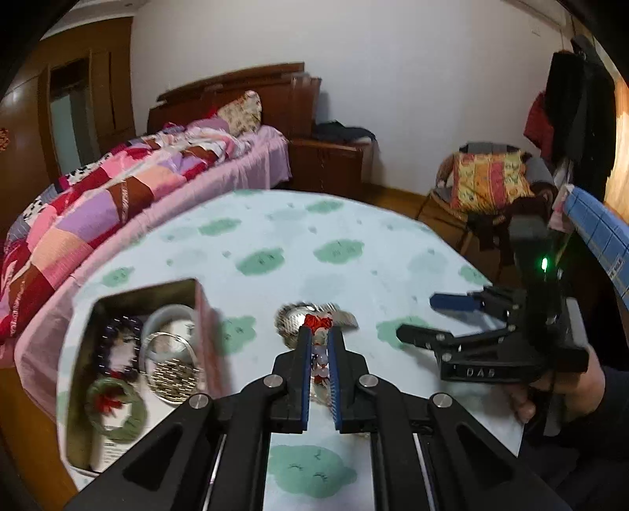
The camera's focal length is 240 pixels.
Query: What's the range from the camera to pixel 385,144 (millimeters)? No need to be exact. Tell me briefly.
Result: 1612 mm, roughly.
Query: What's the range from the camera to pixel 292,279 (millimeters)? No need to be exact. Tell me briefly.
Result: 291 mm, roughly.
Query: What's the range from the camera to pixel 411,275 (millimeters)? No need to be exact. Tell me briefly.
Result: 293 mm, roughly.
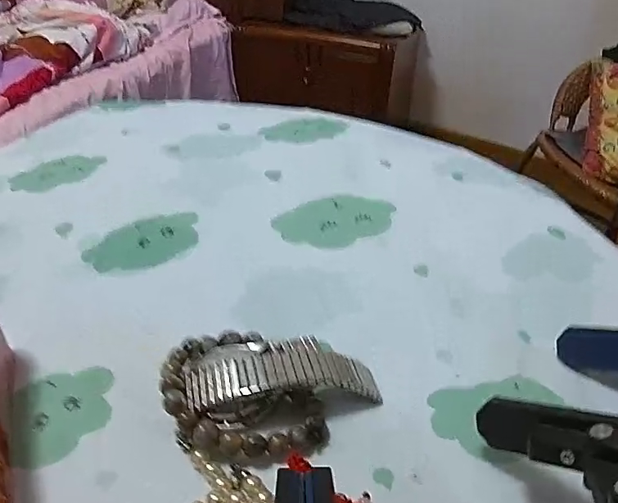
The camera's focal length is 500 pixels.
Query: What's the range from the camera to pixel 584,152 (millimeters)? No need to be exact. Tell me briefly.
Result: 962 mm, roughly.
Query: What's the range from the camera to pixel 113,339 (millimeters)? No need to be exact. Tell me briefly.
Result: 205 mm, roughly.
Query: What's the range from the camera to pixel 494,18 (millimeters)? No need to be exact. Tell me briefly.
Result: 1573 mm, roughly.
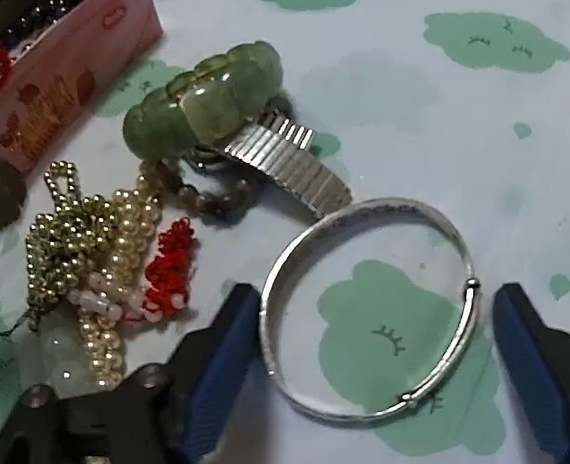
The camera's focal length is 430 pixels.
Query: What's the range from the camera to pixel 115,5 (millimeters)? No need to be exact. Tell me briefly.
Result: 185 mm, roughly.
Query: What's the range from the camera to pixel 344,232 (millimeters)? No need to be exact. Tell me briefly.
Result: 135 mm, roughly.
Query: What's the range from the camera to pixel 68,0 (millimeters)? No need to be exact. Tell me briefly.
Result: 252 mm, roughly.
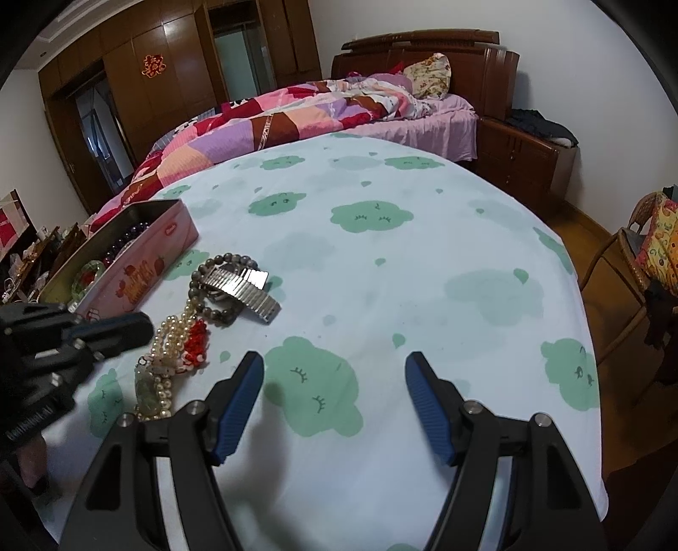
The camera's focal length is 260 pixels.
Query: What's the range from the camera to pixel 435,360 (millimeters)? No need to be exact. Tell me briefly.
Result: 119 mm, roughly.
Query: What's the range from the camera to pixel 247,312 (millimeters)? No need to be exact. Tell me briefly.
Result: 168 mm, roughly.
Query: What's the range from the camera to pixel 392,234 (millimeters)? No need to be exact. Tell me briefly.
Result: 193 mm, roughly.
